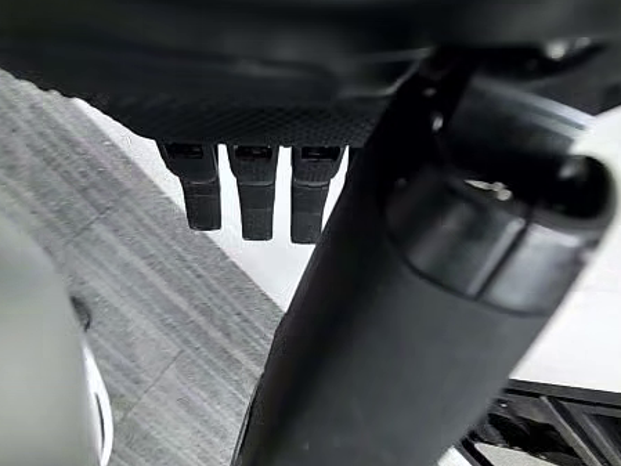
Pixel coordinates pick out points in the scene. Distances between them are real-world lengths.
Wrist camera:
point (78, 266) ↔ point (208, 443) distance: 30.6 cm.
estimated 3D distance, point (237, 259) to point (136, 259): 14.5 cm.
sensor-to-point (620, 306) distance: 25.9 cm.
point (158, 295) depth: 56.8 cm.
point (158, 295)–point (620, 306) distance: 51.0 cm.
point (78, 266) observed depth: 53.1 cm.
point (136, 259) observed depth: 56.5 cm.
